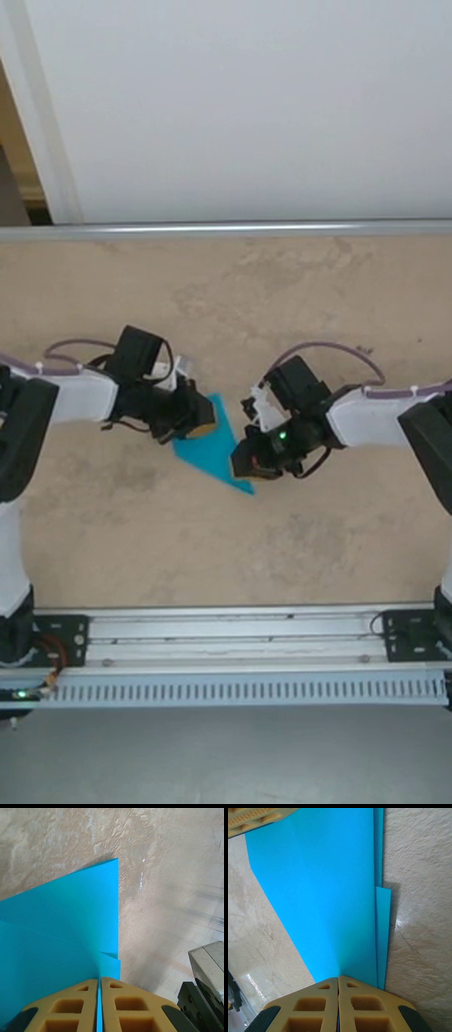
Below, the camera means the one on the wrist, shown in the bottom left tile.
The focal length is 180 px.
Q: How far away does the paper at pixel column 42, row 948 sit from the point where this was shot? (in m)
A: ~0.060 m
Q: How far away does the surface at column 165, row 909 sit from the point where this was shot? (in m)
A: ~0.149 m
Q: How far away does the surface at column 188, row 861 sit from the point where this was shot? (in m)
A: ~0.156 m
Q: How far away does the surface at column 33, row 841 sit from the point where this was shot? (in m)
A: ~0.046 m
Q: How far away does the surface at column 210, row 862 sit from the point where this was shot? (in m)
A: ~0.218 m
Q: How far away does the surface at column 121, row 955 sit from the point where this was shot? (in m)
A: ~0.113 m
